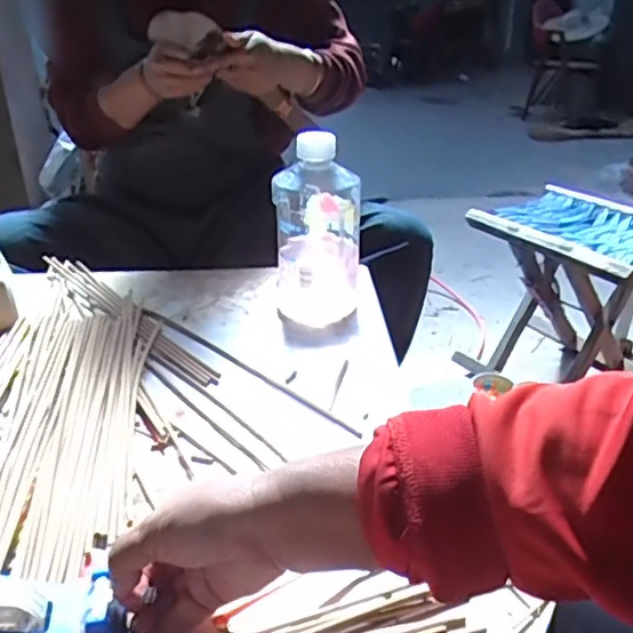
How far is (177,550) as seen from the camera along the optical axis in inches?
13.67

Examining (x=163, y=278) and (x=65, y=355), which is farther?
(x=163, y=278)

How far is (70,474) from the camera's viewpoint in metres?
0.510

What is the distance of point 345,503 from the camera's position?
0.328 meters

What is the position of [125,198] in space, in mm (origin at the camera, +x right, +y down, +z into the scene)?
(-315, -195, 1086)

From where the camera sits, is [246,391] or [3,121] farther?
[3,121]

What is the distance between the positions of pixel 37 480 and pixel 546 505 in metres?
0.381

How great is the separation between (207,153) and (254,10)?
10.08 inches

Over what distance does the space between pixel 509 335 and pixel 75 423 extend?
2.558ft

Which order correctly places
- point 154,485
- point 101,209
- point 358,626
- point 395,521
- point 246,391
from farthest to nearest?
point 101,209
point 246,391
point 154,485
point 358,626
point 395,521

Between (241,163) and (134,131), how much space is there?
0.596ft

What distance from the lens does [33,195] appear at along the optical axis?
6.477 feet

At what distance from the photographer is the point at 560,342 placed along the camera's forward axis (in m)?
1.254

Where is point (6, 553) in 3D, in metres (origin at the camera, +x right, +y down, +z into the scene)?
(-0.206, 0.158, 0.438)

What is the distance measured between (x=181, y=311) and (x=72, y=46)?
490 millimetres

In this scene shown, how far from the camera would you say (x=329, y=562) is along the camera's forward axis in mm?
343

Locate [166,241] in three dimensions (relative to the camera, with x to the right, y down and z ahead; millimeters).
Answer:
(-239, -119, 1047)

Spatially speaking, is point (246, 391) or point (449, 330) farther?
point (449, 330)

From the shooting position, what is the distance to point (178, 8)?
1.047m

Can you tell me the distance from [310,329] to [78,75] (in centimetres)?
59.1

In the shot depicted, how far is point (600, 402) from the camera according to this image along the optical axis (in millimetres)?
307

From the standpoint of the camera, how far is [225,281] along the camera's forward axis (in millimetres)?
825

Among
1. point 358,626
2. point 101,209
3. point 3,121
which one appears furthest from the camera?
point 3,121
